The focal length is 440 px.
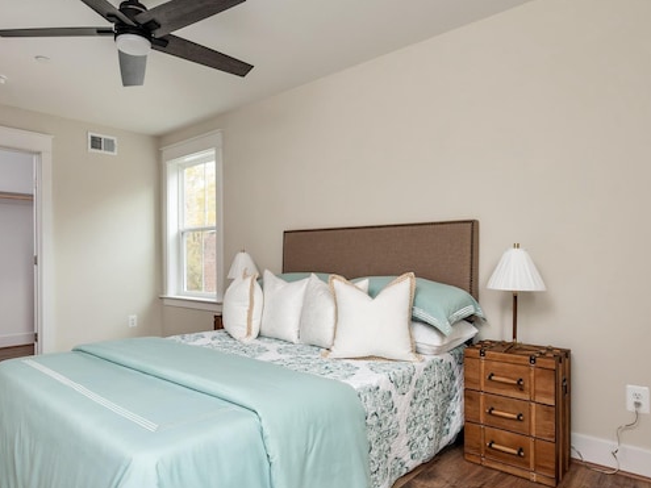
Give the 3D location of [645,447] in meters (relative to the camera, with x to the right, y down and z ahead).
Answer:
(1.53, 0.99, 2.21)

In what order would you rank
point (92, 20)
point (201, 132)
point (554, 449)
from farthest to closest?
1. point (201, 132)
2. point (92, 20)
3. point (554, 449)

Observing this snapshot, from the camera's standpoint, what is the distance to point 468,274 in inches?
106

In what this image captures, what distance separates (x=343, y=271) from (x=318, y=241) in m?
0.35

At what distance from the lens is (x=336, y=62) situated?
3238mm

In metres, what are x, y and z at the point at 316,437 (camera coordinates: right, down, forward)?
(-0.03, 0.67, 1.50)

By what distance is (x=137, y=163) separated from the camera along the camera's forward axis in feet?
16.0

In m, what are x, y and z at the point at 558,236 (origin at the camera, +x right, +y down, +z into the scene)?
(1.23, -0.04, 2.46)

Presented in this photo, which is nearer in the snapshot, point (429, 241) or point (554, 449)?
point (554, 449)

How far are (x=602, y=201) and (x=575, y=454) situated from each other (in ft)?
4.32

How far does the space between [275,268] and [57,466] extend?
8.54ft

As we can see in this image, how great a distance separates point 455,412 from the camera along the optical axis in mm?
2481

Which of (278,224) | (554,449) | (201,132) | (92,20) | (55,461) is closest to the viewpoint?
(55,461)

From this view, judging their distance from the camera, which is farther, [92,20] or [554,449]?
[92,20]

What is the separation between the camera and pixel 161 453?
112cm

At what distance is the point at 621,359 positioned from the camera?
7.50 ft

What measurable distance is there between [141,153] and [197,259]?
1388 millimetres

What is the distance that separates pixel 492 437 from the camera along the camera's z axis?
7.39 ft

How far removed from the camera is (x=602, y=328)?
2335 mm

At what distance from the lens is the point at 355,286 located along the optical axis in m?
2.51

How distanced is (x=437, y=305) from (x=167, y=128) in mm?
3684

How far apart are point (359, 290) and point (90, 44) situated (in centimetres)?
232

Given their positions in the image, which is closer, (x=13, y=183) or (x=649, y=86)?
(x=649, y=86)
